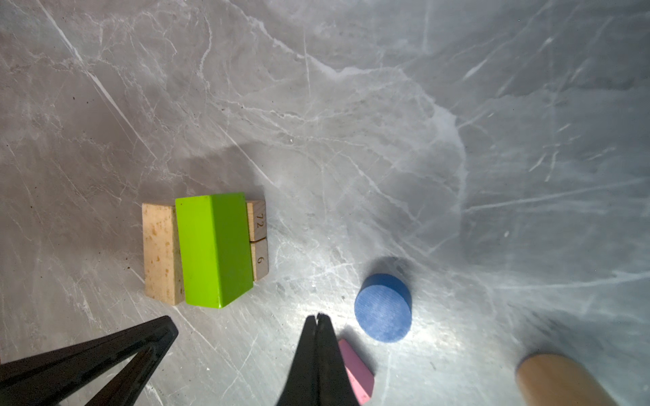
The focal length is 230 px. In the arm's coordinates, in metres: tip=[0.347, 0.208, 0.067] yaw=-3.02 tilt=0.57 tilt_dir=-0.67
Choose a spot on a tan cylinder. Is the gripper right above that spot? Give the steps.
Tan cylinder: at (559, 380)
Spot straight below the gripper: (350, 276)
Offset right in the image ≈ 0.093 m
Offset up in the image ≈ -0.020 m
Image right, in the arm's axes = (cos(yaw), sin(yaw)) = (cos(-3.02), sin(-3.02)) = (-0.993, -0.121)
Image up, in the arm's axes = (-sin(yaw), cos(yaw)) = (0.121, -0.993)
Move = offset right · image right + offset up · image up = 0.093 · (-0.993, -0.121) + (-0.020) · (0.121, -0.993) = (-0.095, 0.009) m
Target = tip + move = (0.347, 0.208) + (-0.095, 0.009) = (0.252, 0.217) m
Length of the move = √((-0.095)² + 0.009²) = 0.095 m
Lined up (within 0.02 m)? 0.095 ≥ 0.02, so no
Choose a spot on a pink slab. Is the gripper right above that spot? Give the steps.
Pink slab: at (357, 372)
Spot straight below the gripper: (350, 276)
Offset right in the image ≈ 0.007 m
Offset up in the image ≈ -0.049 m
Image right, in the arm's axes = (cos(yaw), sin(yaw)) = (cos(-3.02), sin(-3.02)) = (-0.993, -0.121)
Image up, in the arm's axes = (-sin(yaw), cos(yaw)) = (0.121, -0.993)
Move = offset right · image right + offset up · image up = 0.007 · (-0.993, -0.121) + (-0.049) · (0.121, -0.993) = (-0.013, 0.048) m
Target = tip + move = (0.347, 0.208) + (-0.013, 0.048) = (0.334, 0.256) m
Length of the move = √((-0.013)² + 0.048²) = 0.050 m
Lined up (within 0.02 m)? 0.050 ≥ 0.02, so no
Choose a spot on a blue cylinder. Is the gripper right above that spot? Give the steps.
Blue cylinder: at (383, 307)
Spot straight below the gripper: (350, 276)
Offset right in the image ≈ 0.022 m
Offset up in the image ≈ -0.006 m
Image right, in the arm's axes = (cos(yaw), sin(yaw)) = (cos(-3.02), sin(-3.02)) = (-0.993, -0.121)
Image up, in the arm's axes = (-sin(yaw), cos(yaw)) = (0.121, -0.993)
Move = offset right · image right + offset up · image up = 0.022 · (-0.993, -0.121) + (-0.006) · (0.121, -0.993) = (-0.023, 0.003) m
Target = tip + move = (0.347, 0.208) + (-0.023, 0.003) = (0.324, 0.211) m
Length of the move = √((-0.023)² + 0.003²) = 0.023 m
Lined up (within 0.02 m)? 0.023 ≥ 0.02, so no
